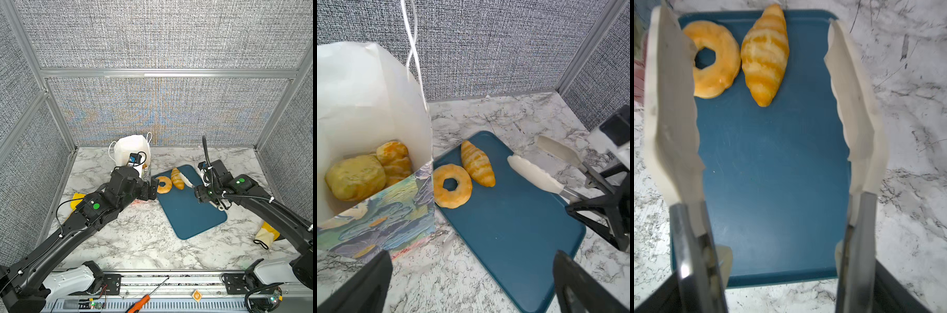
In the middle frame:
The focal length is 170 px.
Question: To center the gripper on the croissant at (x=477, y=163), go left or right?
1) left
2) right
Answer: 2) right

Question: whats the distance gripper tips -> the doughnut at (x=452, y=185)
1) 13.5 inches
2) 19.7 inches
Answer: 1) 13.5 inches

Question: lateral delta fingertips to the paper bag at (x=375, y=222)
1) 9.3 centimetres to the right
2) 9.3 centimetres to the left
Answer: 2) 9.3 centimetres to the left

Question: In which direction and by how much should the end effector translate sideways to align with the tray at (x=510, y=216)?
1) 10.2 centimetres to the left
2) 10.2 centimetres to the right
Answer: 2) 10.2 centimetres to the right

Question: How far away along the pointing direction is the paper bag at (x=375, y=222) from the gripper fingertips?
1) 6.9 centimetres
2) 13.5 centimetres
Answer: 1) 6.9 centimetres

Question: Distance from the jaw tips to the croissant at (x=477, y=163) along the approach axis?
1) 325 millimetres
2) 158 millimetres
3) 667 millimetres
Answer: 1) 325 millimetres

